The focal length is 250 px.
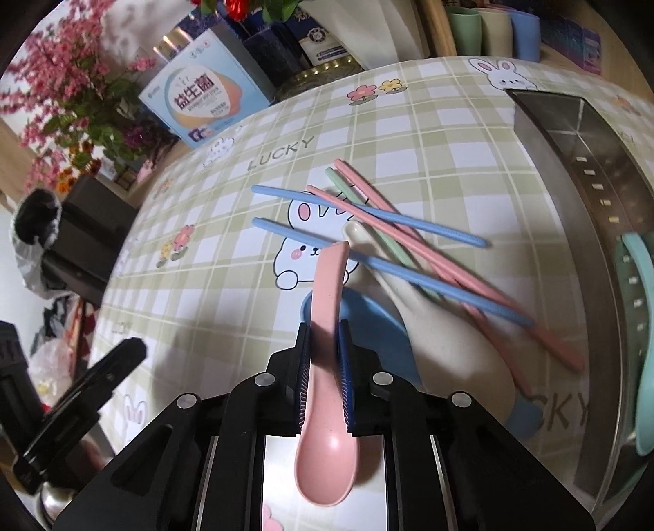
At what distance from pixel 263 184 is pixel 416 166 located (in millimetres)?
158

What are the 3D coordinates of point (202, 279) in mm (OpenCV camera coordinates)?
(-119, 8, 231)

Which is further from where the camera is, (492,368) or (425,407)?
(492,368)

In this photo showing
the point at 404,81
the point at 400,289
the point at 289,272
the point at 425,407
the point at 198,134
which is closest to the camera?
the point at 425,407

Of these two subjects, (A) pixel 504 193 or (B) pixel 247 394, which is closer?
(B) pixel 247 394

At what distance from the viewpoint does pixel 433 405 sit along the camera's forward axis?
0.068 m

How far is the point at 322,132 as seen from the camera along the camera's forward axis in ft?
0.841

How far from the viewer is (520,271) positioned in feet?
0.371

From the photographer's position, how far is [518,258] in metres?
0.116

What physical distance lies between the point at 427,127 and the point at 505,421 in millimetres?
231

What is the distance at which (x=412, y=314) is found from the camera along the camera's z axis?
4.63 inches

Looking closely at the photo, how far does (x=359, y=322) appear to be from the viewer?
0.452 ft

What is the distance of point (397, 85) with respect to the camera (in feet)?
0.810

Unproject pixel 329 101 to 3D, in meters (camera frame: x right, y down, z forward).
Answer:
(0.009, -0.236, 0.293)

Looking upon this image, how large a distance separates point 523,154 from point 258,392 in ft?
0.764

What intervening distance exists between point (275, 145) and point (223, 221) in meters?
0.120

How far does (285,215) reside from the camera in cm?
21.5
